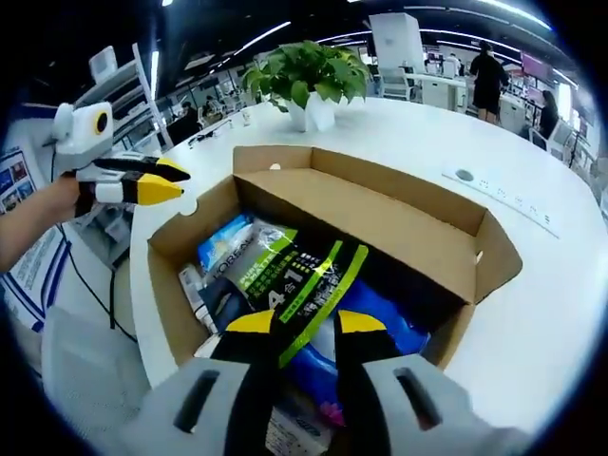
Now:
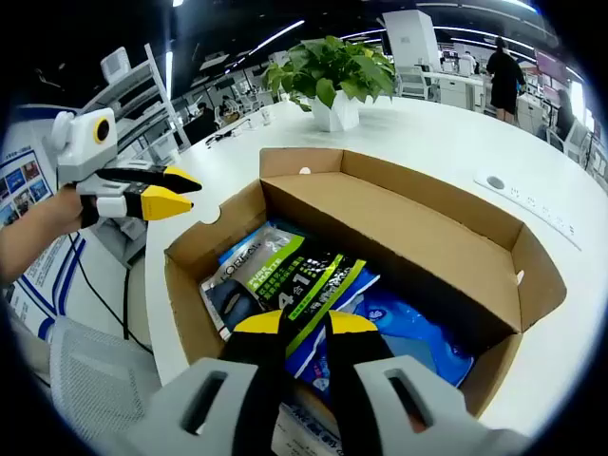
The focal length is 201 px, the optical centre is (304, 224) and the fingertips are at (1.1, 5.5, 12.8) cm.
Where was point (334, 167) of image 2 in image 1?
[304, 163]
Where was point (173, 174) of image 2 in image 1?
[165, 164]
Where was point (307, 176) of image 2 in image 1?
[277, 171]
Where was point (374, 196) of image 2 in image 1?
[342, 189]
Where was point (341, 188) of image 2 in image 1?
[309, 182]
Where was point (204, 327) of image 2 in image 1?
[184, 312]
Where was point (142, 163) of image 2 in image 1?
[136, 155]
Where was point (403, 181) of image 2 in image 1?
[370, 175]
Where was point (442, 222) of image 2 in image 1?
[406, 212]
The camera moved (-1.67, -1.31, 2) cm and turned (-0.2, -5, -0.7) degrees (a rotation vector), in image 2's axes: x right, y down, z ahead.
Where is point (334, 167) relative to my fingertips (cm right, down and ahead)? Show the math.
Match in image 1: (304, 163)
Lens distortion: small
Corrected for the turn = (304, 163) rotated by (0.2, 5, 0.7) degrees = (322, 162)
Parallax in x = 322 - 334 = -12 px
Pixels from centre = 322 - 304 = 18 px
Depth = (focal length × move right - pixels from centre × move ahead) / parallax = (201 × (-1.67) - 18 × 2) / (-12) = (-335.67 - 36) / (-12) = -371.67 / (-12) = 31.0 cm
Right of the camera ≈ 4.8 cm
Down from the camera ≈ -9.1 cm
Offset = (right, down, depth) - fingertips = (4.8, -9.1, 31.0) - (1.1, 5.5, 12.8) = (3.7, -14.6, 18.2) cm
Between the fingers? no
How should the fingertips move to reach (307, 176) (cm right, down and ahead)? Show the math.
Match in image 1: (277, 171)
Lens distortion: small
Corrected for the turn = (277, 171) rotated by (0.2, 5, 0.7) degrees = (295, 170)
Parallax in x = 295 - 307 = -12 px
Pixels from centre = 295 - 304 = -9 px
Depth = (focal length × move right - pixels from centre × move ahead) / parallax = (201 × (-1.67) - (-9) × 2) / (-12) = (-335.67 - (-18)) / (-12) = -317.67 / (-12) = 26.5 cm
Right of the camera ≈ 0.3 cm
Down from the camera ≈ -6.5 cm
Offset = (right, down, depth) - fingertips = (0.3, -6.5, 26.5) - (1.1, 5.5, 12.8) = (-0.8, -12.0, 13.7) cm
Between the fingers? no
